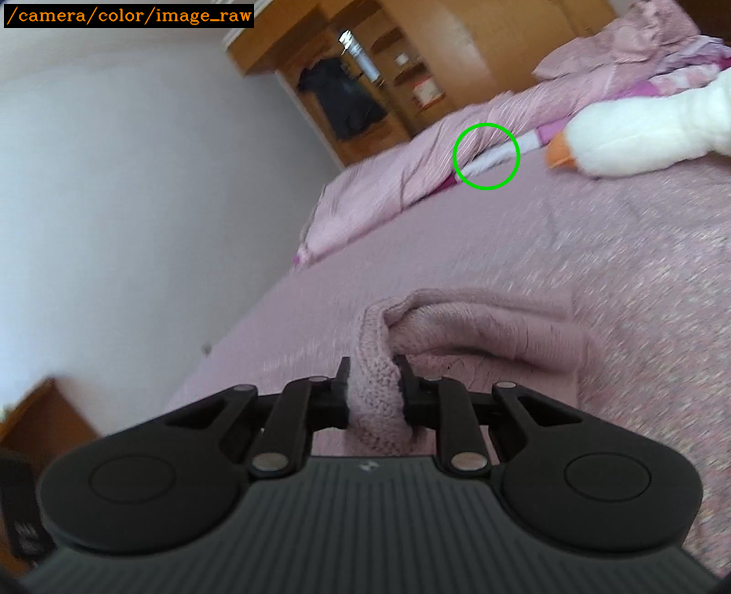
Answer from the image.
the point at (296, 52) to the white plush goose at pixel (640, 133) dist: 142.1 inches.
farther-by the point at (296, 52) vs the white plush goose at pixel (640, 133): 101.8 inches.
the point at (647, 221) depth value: 11.4 inches.
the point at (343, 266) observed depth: 34.7 inches.
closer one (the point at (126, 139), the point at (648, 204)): The point at (648, 204).
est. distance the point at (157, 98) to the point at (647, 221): 113.0 inches.
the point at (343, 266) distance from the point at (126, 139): 77.8 inches.
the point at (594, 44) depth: 31.2 inches.
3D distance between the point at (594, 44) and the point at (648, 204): 40.1 inches.
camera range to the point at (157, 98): 75.7 inches.
